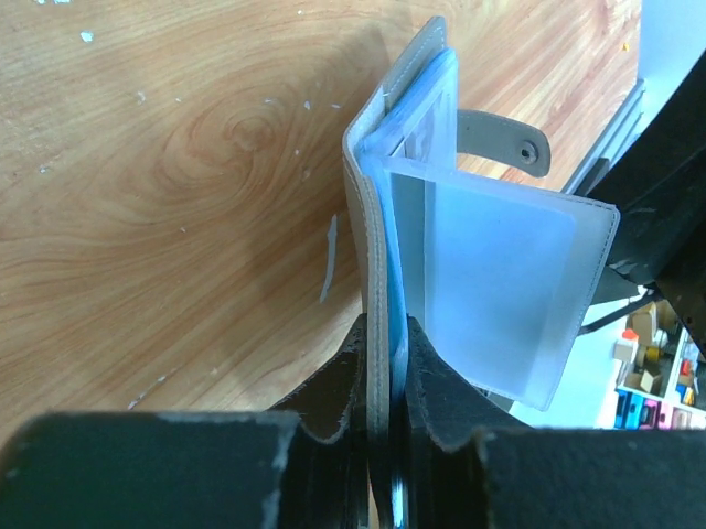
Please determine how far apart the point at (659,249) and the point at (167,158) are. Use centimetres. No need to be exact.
Taking depth into account, the point at (659,249) and the point at (167,158) are 15 centimetres apart.
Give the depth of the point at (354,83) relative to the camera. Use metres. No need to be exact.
The range from the camera to the point at (354,83) is 0.18 metres.
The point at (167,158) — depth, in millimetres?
The distance between the lens and the point at (167,158) is 129 millimetres.
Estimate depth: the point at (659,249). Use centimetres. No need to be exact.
The point at (659,249) appears at a camera distance of 14 centimetres.
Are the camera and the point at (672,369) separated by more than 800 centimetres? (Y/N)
N
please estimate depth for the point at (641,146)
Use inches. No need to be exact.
The point at (641,146) is at a depth of 5 inches.
